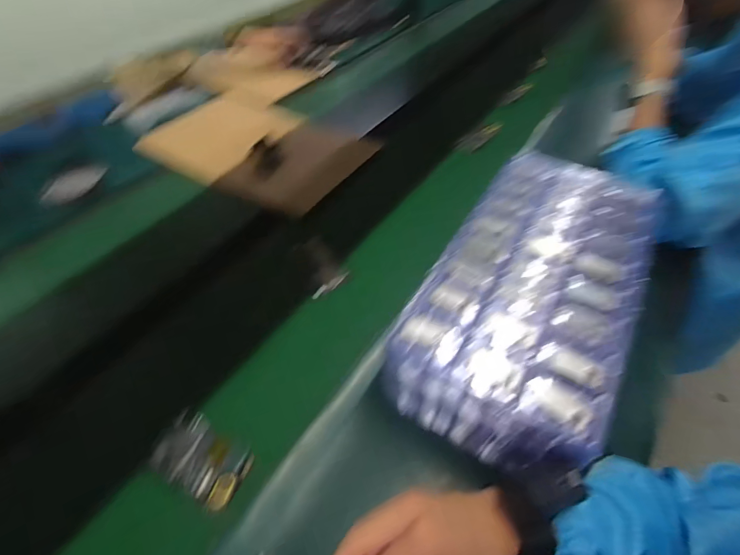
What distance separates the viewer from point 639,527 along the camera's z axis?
0.32m

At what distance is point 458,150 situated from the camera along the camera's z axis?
0.86m

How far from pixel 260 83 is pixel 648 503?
4.016 feet

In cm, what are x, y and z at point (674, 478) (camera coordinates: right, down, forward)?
(30.4, 20.0, 37.7)

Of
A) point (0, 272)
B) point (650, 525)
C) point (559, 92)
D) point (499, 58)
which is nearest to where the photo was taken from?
point (650, 525)

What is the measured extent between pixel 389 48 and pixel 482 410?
1310mm

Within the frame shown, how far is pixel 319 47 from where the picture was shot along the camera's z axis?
1243 mm

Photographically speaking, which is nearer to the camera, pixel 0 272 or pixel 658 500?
pixel 658 500

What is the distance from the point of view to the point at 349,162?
0.82m

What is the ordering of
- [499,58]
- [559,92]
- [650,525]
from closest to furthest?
[650,525] → [559,92] → [499,58]

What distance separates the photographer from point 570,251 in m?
0.46

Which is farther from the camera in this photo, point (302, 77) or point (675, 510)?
point (302, 77)

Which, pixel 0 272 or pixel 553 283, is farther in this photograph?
pixel 0 272

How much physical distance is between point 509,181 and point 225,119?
2.264 feet

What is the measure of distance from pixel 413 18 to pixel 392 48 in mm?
268

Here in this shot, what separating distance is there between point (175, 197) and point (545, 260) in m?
0.73

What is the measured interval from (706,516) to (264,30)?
1.45 metres

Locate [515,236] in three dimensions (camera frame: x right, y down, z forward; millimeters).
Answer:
(180, -51, 468)

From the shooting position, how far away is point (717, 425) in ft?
3.80

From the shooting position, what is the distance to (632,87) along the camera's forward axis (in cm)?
68.9

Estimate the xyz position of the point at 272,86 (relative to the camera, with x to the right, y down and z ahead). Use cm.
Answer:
(-27.6, -54.4, 110.2)

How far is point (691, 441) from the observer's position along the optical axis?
1.21m

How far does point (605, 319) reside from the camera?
1.287 ft
